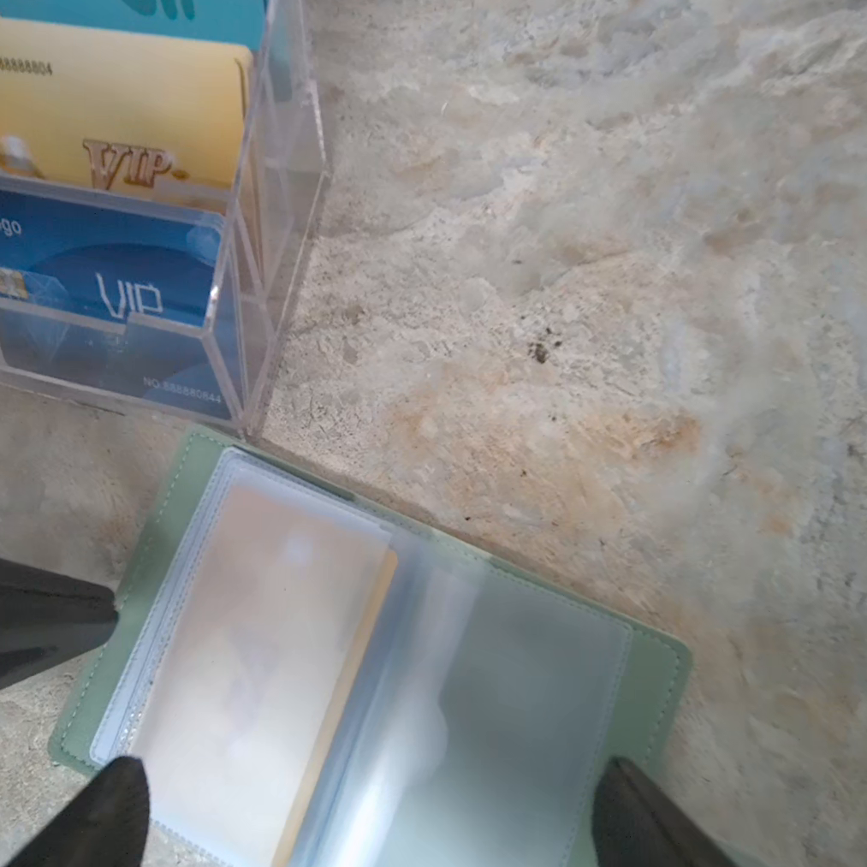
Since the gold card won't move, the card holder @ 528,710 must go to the left in the image to meet it.
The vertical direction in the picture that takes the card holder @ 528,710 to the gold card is up.
